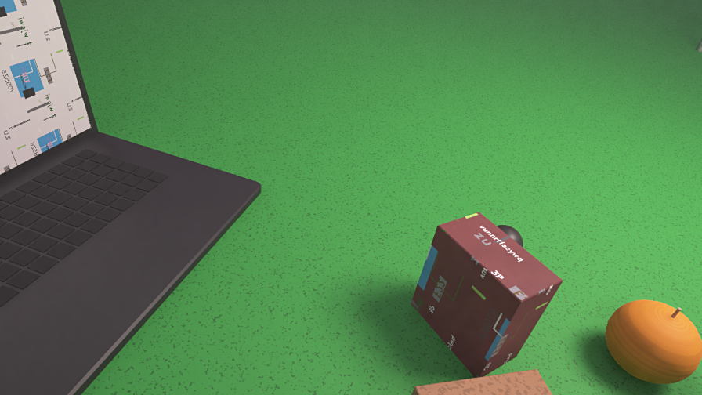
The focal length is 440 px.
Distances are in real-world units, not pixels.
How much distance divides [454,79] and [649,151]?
0.39 metres

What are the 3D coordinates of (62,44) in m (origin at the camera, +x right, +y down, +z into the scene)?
(-0.316, -0.168, 0.487)

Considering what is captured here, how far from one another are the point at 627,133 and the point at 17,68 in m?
0.95

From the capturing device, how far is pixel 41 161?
1.615 feet

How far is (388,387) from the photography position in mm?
348

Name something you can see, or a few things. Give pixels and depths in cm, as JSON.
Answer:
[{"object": "box", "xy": [482, 292], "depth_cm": 33.8}]

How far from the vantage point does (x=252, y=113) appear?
686 mm

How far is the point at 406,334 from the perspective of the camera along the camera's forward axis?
392mm

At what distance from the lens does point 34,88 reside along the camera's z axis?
467 millimetres

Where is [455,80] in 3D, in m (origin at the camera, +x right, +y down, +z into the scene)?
(0.223, -0.250, 0.950)

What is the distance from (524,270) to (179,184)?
1.204 ft

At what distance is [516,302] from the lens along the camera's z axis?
0.31m

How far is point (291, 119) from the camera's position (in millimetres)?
689

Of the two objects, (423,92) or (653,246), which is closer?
(653,246)

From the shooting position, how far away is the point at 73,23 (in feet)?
2.88

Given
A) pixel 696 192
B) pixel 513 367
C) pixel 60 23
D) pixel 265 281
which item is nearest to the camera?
pixel 513 367

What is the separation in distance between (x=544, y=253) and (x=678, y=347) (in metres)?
0.17

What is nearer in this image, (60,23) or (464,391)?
(464,391)
